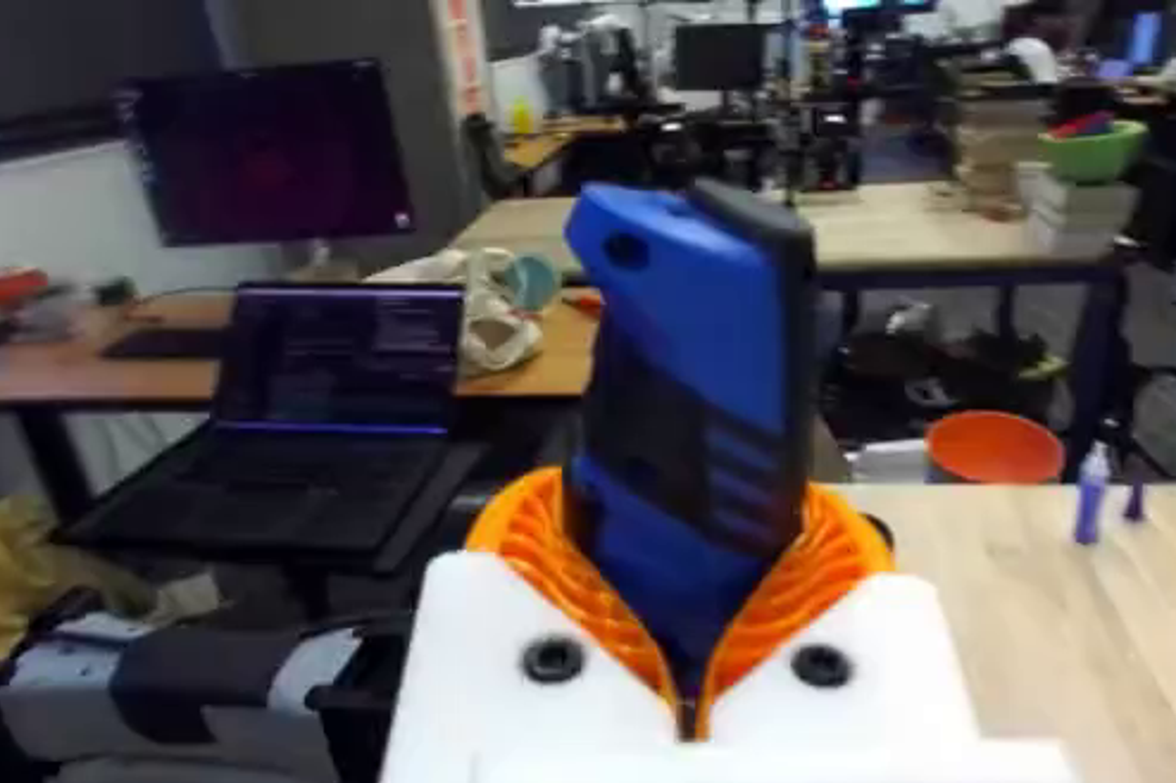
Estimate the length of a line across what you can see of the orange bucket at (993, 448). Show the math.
Real size ≈ 15.0 cm
Edge pixels: (929, 446), (1062, 449)
Size in pixels = √((1062 - 929)² + (449 - 446)²) = 133 px
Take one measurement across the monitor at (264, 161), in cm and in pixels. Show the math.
Real size ≈ 34.2 cm
Edge pixels: (257, 71), (271, 241)
Size in pixels = √((271 - 257)² + (241 - 71)²) = 171 px
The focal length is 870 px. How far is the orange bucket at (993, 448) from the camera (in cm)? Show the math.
Depth = focal length · real size / size in pixels = 870 · 15.0 / 133 = 98.1 cm
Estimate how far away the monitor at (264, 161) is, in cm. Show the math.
Depth = focal length · real size / size in pixels = 870 · 34.2 / 171 = 174.0 cm
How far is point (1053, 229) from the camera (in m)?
2.113
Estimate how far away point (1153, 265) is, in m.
4.291
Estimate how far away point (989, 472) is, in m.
1.050
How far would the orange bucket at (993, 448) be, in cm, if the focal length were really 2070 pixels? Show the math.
Depth = focal length · real size / size in pixels = 2070 · 15.0 / 133 = 233.5 cm
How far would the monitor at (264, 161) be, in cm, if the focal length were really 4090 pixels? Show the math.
Depth = focal length · real size / size in pixels = 4090 · 34.2 / 171 = 818.0 cm
